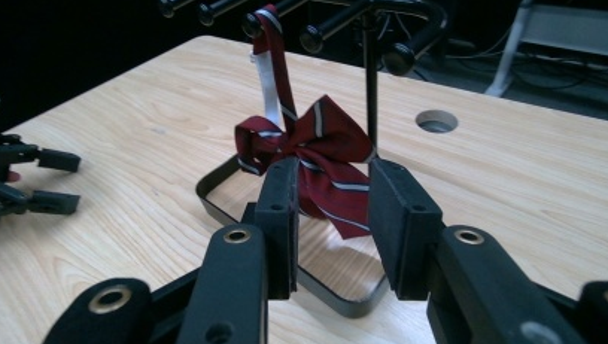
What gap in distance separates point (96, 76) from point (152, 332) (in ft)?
4.12

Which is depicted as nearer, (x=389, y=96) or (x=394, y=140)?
(x=394, y=140)

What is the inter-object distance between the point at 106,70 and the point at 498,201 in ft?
4.02

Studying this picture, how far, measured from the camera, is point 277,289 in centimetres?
7.9

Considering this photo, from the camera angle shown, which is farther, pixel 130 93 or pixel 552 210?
pixel 130 93

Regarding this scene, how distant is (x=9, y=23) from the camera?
2.794 feet

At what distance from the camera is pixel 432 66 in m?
1.79

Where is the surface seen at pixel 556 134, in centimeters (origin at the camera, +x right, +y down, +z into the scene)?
(28.0, -4.1, 35.3)

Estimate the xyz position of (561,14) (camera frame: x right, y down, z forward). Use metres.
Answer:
(0.995, -0.612, 1.235)

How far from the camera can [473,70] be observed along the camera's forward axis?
67.31 inches

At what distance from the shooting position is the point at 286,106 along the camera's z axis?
20.9 cm

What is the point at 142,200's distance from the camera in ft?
1.17

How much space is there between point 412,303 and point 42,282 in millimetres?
323

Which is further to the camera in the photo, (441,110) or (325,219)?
(441,110)

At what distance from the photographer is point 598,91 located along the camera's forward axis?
1473 mm

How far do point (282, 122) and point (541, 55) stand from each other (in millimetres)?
2004

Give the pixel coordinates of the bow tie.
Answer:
(313,155)

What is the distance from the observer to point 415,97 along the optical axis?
43.8cm
